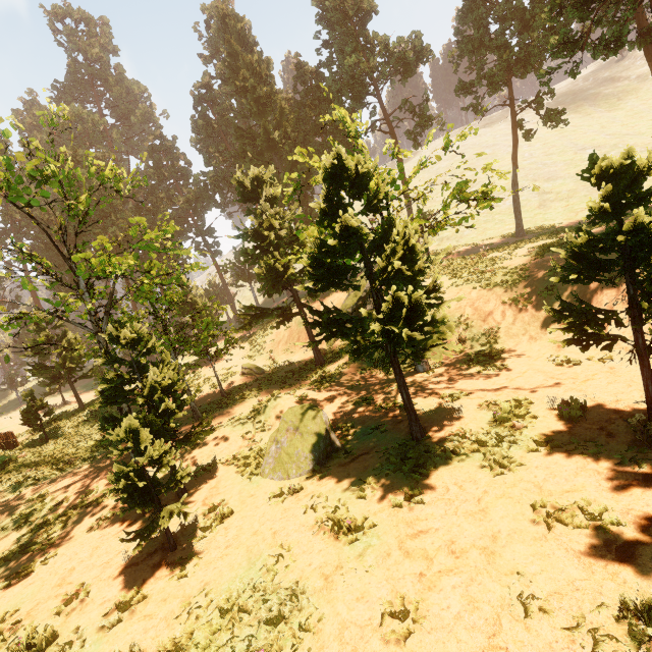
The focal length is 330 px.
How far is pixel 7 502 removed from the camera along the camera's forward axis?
14031mm

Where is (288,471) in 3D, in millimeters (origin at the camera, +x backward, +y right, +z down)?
(-10281, -1173, 4578)

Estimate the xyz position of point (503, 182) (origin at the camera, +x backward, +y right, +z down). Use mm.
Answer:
(-46938, 25596, -20608)

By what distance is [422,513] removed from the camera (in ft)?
23.2

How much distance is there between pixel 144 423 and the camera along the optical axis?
31.3 ft

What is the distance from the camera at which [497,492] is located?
7012mm

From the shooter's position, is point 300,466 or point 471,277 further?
point 471,277

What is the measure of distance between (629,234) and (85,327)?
18198 millimetres

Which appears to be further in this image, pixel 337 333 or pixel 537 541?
pixel 337 333

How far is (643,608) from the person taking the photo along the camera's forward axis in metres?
4.30

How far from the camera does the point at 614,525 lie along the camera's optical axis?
551 cm

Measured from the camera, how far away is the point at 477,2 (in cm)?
2530

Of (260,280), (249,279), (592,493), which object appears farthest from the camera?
(249,279)

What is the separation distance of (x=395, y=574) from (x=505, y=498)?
2782 mm

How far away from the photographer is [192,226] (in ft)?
174

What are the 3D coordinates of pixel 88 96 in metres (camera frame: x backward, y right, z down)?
(-61.78, -45.08, -43.54)

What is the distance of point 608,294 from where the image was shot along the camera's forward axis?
13.8 m

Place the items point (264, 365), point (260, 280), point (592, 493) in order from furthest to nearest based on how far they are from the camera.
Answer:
1. point (264, 365)
2. point (260, 280)
3. point (592, 493)

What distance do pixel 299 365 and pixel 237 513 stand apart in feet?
52.8

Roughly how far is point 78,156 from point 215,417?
44.6m

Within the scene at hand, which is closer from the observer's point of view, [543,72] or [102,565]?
[102,565]

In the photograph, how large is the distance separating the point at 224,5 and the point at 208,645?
5171 centimetres

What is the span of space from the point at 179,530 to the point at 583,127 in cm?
8152
